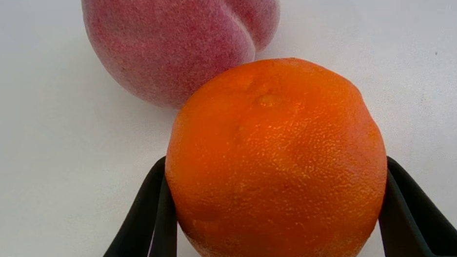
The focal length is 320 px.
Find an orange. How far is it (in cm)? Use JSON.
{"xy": [275, 173], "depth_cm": 7.8}
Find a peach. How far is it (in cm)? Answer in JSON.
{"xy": [176, 42], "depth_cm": 9.6}
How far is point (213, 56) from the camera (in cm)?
10.3
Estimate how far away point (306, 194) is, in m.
0.079
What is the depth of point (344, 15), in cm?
16.1
